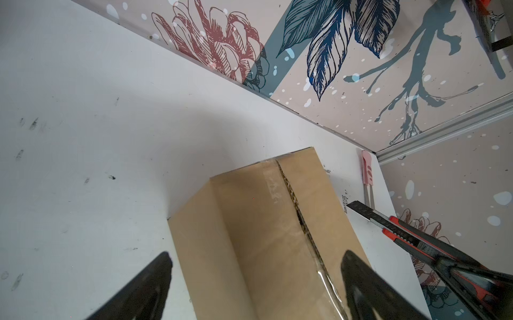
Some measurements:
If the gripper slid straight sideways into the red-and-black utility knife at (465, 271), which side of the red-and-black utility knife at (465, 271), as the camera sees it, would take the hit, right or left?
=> left
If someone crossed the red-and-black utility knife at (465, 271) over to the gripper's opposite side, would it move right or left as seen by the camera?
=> left
